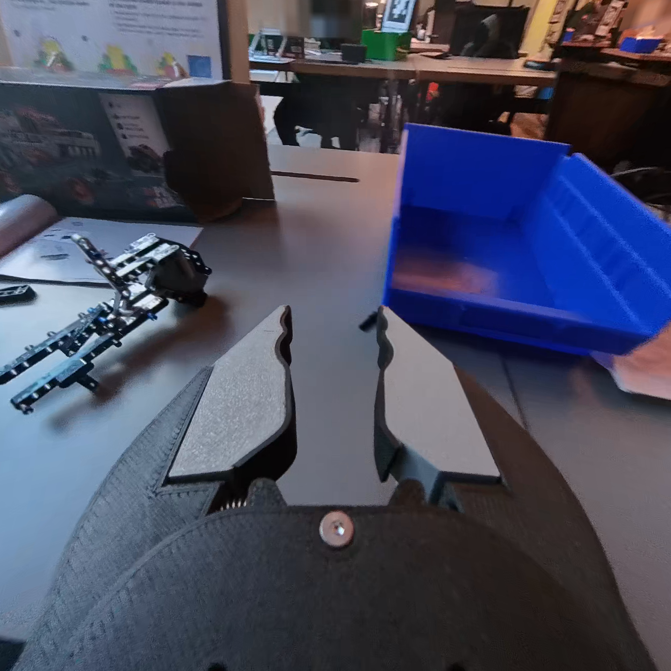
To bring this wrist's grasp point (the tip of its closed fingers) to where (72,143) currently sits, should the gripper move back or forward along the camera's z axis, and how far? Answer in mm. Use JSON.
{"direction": "forward", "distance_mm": 167}

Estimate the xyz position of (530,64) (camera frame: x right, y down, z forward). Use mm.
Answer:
(997, -1384, 1438)

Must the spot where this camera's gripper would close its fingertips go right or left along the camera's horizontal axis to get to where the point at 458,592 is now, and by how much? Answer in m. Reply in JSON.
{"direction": "right", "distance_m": 0.019}

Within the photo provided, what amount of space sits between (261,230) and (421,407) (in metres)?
0.367

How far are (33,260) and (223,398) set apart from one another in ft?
1.303

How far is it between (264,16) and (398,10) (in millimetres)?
1055

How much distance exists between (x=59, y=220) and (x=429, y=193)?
0.513 meters

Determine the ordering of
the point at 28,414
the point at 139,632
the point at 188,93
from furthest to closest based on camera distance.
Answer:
the point at 188,93 > the point at 28,414 > the point at 139,632

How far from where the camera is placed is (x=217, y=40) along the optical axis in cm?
37.6

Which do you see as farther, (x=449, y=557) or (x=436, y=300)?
(x=436, y=300)

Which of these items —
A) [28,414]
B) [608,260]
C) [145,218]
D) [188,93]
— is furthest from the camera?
[145,218]

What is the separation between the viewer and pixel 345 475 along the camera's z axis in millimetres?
184

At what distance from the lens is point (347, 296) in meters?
0.301

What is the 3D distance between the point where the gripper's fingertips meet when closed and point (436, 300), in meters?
0.110

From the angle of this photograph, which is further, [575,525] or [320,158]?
[320,158]

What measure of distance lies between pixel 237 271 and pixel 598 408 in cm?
36.0

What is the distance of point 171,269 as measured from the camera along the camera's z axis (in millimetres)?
245

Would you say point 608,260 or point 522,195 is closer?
point 608,260

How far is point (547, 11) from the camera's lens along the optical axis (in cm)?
431.0

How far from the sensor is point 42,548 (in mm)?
153

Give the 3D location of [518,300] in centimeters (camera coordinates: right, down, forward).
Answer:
(19.9, -3.8, 30.7)

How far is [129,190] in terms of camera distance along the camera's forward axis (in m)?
0.357

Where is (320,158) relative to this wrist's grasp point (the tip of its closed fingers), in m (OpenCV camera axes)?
(-0.031, -0.349, 0.425)

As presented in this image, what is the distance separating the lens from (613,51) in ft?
10.014

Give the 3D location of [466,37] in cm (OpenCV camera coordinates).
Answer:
(83.8, -190.9, 180.4)

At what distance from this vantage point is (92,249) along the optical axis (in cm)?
19.7

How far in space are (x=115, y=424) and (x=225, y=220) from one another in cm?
29.8
